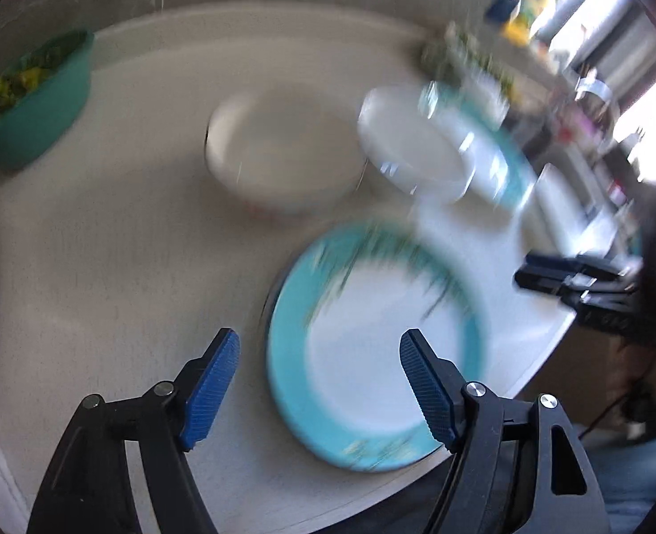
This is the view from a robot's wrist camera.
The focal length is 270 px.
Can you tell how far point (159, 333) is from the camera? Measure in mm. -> It's roughly 180mm from the lens.
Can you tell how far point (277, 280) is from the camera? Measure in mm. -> It's roughly 225mm from the lens.
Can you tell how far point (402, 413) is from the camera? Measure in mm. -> It's roughly 228mm from the lens.
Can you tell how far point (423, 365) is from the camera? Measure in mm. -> It's roughly 88mm from the lens.
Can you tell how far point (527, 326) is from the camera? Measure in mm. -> It's roughly 326mm from the lens.
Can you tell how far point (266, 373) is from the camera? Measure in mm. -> It's roughly 199mm from the lens.
